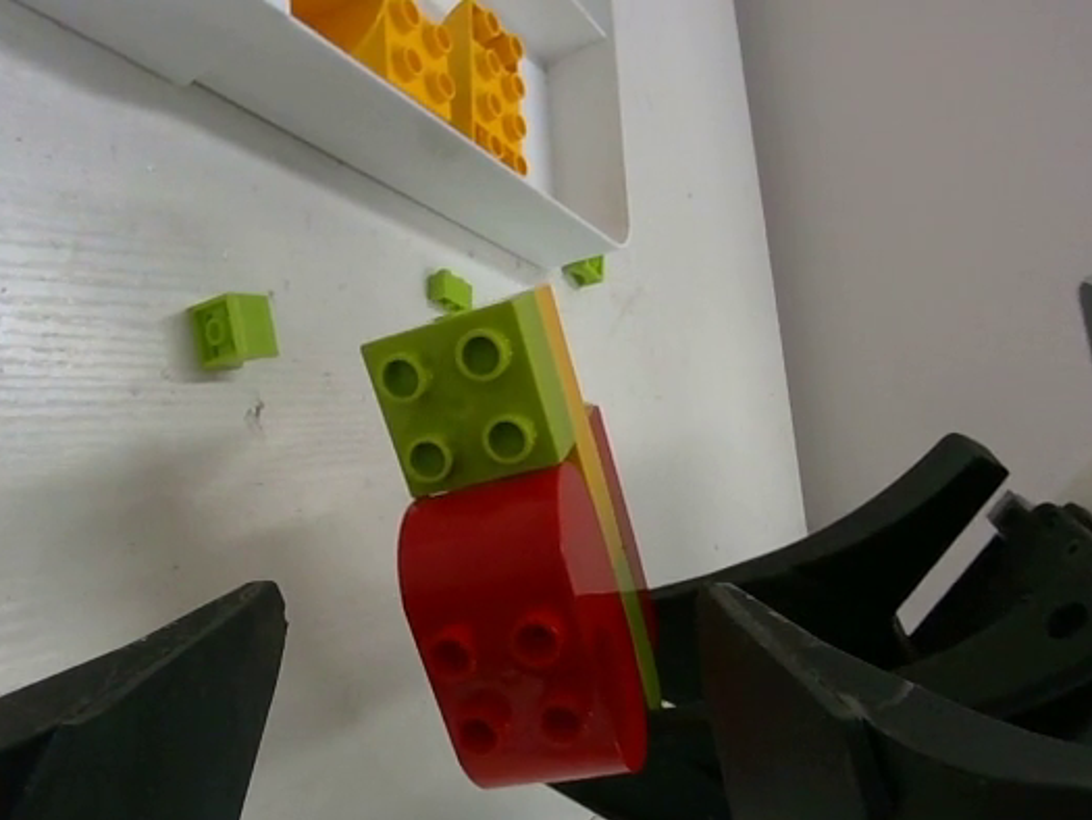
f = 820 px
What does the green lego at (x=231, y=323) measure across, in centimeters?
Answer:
Roughly 2.0 cm.
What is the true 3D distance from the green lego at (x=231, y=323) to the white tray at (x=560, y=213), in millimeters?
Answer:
Just about 143 mm.
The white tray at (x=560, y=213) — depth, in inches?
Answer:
Depth: 11.6 in.
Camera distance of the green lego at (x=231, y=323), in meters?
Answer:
I'd say 0.198 m.
